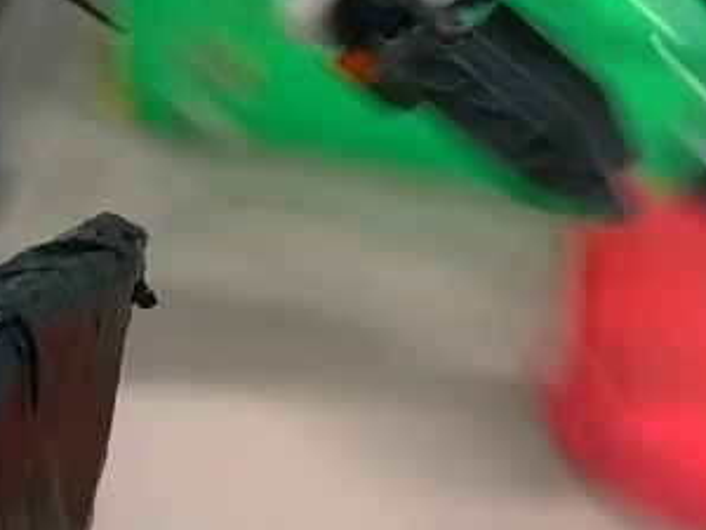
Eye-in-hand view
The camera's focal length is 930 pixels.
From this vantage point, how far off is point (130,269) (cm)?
I'd say 9.8 centimeters.
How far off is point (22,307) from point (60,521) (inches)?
Around 0.7 inches, point to point.
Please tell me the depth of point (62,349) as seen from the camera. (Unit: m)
About 0.077 meters.
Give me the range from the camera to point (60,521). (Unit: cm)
I'd say 7.9 centimeters.
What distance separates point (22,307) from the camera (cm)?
It's roughly 7.4 centimeters from the lens.
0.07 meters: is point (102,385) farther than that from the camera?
Yes.
